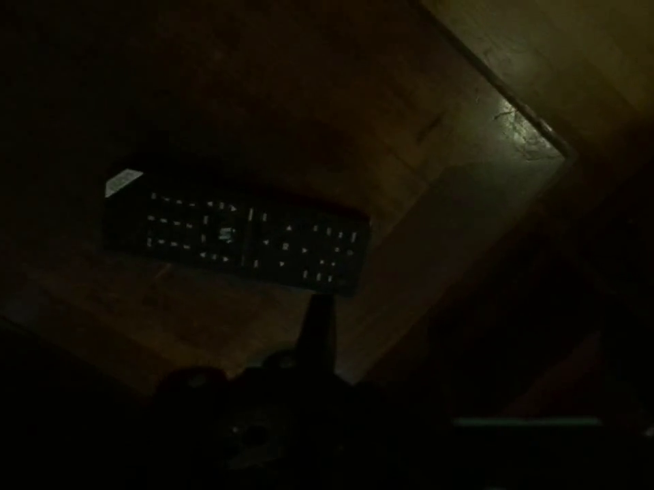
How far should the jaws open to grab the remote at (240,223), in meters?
~0.056 m
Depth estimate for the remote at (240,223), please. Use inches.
~12.1 in
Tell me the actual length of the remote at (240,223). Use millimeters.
~159 mm
